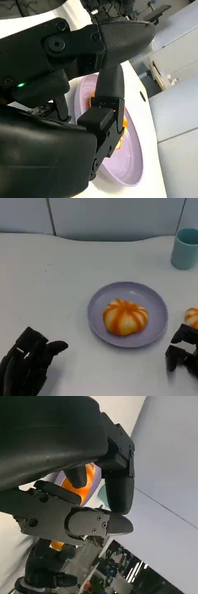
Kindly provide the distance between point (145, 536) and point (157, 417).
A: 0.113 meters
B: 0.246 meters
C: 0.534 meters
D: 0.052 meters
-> C
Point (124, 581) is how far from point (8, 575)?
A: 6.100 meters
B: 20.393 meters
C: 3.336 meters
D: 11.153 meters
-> C
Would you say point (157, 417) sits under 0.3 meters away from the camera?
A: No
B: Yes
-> A
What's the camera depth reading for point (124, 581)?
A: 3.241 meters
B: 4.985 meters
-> A
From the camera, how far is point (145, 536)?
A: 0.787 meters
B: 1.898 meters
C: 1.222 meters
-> A
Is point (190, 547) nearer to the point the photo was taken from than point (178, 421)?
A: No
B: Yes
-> A
